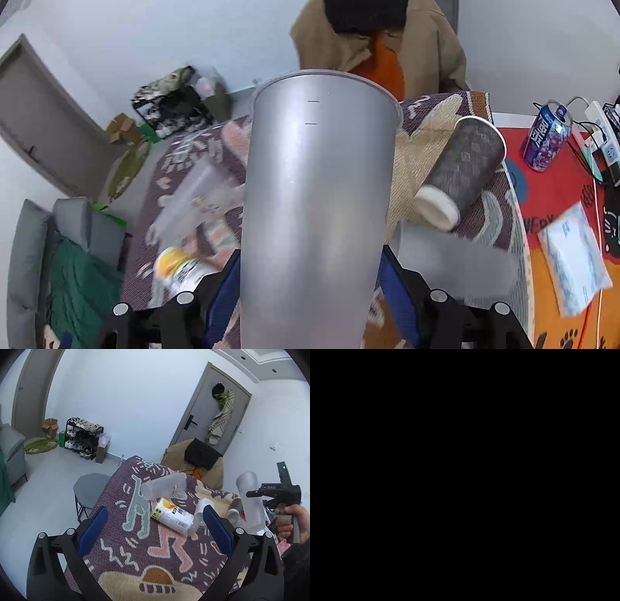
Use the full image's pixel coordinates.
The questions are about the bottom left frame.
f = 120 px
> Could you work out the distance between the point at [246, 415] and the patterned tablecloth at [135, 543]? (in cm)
about 211.4 cm
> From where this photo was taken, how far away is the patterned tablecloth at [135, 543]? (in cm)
about 23.9 cm
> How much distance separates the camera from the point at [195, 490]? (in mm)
about 544 mm
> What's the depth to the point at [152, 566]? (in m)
about 0.200 m
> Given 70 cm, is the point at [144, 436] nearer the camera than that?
no
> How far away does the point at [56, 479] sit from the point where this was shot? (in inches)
about 42.6 in
